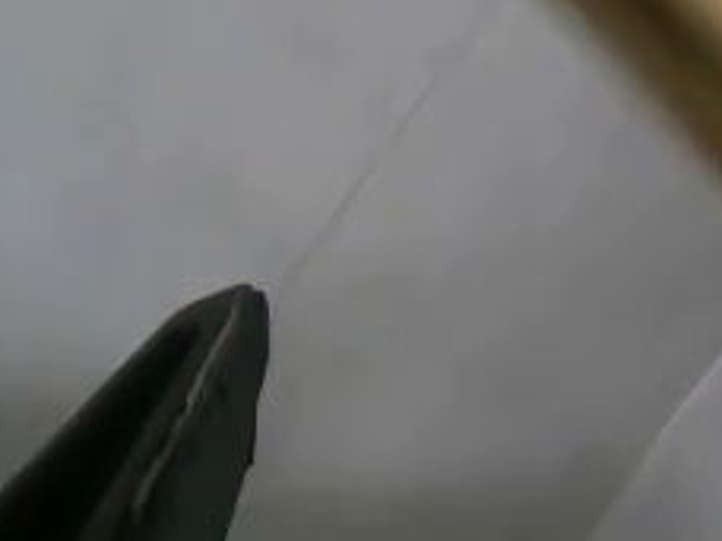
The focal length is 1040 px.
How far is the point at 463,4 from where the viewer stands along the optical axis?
2.018 ft

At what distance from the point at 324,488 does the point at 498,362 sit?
154 millimetres

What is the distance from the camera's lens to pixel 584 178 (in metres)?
0.70

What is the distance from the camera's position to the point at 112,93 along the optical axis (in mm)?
569

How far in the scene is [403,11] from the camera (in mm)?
604

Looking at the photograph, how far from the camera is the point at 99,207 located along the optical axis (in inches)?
23.41

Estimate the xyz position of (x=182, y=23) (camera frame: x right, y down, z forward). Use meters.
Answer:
(-0.087, -0.126, 0.566)

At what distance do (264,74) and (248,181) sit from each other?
0.205 ft

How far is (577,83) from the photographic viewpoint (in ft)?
2.19

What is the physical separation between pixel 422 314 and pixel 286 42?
20.8 centimetres

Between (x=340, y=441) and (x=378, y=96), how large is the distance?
0.25 metres

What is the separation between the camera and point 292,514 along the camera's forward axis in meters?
0.76

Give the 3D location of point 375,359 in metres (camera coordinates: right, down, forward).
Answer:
(0.012, 0.059, 0.707)

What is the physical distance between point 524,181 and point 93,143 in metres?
0.27

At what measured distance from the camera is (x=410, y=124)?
0.64 m

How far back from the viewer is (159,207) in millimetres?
606

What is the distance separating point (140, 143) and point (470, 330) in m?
0.26

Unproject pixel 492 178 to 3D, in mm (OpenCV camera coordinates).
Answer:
(87, -60, 675)
